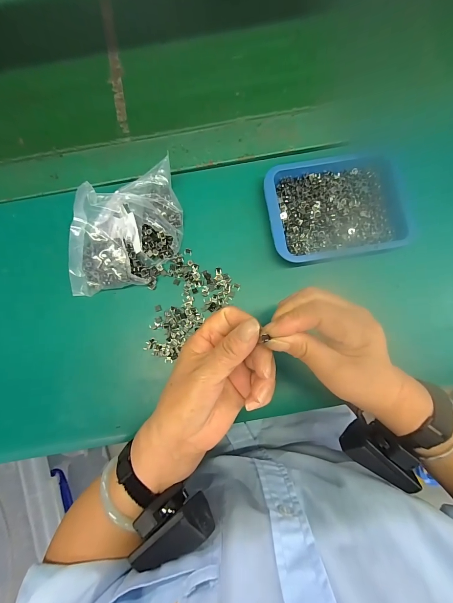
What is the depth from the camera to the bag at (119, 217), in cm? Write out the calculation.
Edge pixels: (167, 155), (74, 296)
Real size across the view ≈ 18.3 cm
Size in pixels = sqrt((167 - 74)^2 + (296 - 155)^2) = 169 px
Focal length ≈ 290 px
Depth = focal length * real size / size in pixels = 290 * 18.3 / 169 = 31.4 cm
